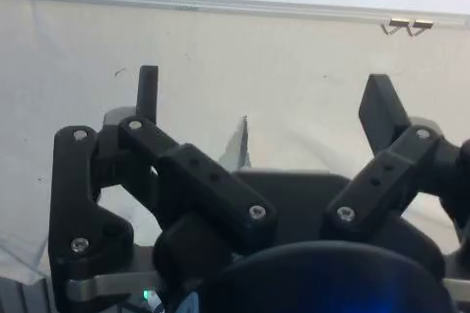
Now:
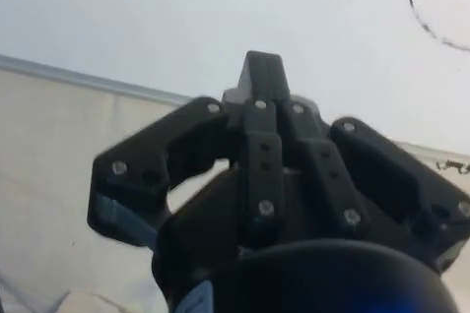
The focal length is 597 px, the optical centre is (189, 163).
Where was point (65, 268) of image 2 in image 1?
[39, 207]
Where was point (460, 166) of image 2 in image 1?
[407, 27]
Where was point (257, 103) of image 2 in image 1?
moved
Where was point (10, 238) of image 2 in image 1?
out of view
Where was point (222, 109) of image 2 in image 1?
moved
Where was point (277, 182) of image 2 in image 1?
moved
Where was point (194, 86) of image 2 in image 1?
out of view
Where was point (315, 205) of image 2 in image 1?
moved
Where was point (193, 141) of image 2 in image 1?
moved
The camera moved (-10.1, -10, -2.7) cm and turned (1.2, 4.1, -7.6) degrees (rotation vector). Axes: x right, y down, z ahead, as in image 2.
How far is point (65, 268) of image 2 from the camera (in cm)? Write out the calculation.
In image 1: (39, 207)
Lens distortion: small
With the camera's turn undone = (39, 207) rotated by (-1.2, -4.1, 7.6) degrees = (-13, 197)
Parallax in x = -13 - 65 = -78 px
Pixels from centre = -13 - 189 = -202 px
Depth = (focal length × move right - pixels from centre × move ahead) / parallax = (597 × (-10.1) - (-202) × (-2.7)) / (-78) = (-6029.7 - 545.4) / (-78) = -6575.1 / (-78) = 84.3 cm
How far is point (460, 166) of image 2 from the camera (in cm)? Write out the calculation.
In image 1: (407, 27)
Lens distortion: small
With the camera's turn undone = (407, 27) rotated by (-1.2, -4.1, 7.6) degrees = (374, 69)
Parallax in y = 69 - 166 = -97 px
Pixels from centre = 69 - 163 = -94 px
Depth = (focal length × move down - pixels from centre × move ahead) / parallax = (597 × (-10) - (-94) × (-2.7)) / (-97) = (-5970 - 253.8) / (-97) = -6223.8 / (-97) = 64.2 cm
